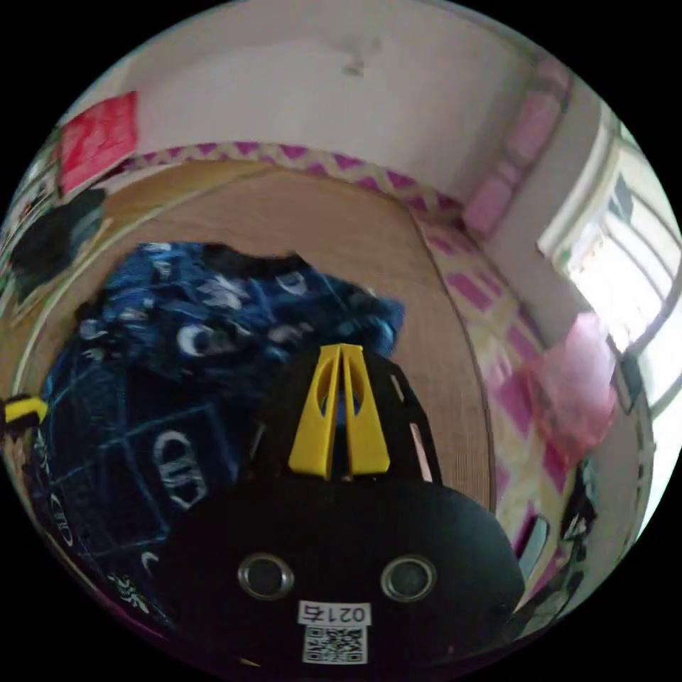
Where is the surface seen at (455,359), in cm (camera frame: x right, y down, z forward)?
(19.5, 2.3, 31.8)

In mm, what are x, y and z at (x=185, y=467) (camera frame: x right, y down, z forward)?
(-144, 111, 130)

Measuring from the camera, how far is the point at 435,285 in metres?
0.46

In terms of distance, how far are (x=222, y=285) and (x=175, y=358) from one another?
0.14 metres

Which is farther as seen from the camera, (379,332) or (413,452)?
(379,332)

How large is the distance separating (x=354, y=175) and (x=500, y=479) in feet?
5.42

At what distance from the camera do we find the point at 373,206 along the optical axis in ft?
2.62

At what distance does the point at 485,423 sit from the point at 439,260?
21.83 inches

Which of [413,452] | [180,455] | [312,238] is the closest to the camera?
[413,452]

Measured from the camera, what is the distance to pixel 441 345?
32.9cm

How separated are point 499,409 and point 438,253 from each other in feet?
1.96

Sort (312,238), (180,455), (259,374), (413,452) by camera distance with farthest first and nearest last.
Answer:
(312,238) → (259,374) → (180,455) → (413,452)

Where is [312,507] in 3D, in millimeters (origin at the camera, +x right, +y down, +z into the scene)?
(-8, 42, 42)

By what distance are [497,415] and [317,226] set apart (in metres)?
0.60

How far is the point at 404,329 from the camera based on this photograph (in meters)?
0.33

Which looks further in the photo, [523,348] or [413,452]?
[523,348]

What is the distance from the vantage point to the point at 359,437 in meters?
0.07

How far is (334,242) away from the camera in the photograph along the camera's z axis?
45.8 centimetres

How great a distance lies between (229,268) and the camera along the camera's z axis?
29.5cm

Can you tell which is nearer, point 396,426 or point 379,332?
point 396,426

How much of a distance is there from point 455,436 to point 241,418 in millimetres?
263

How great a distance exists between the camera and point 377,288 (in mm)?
380

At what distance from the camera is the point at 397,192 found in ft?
3.79
